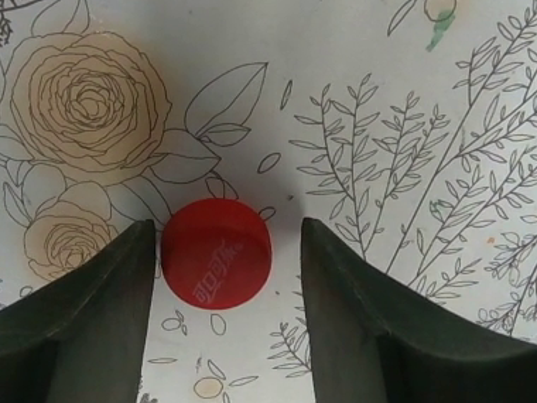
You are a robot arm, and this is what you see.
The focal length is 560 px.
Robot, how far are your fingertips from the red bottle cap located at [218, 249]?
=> The gap is 0.8cm.
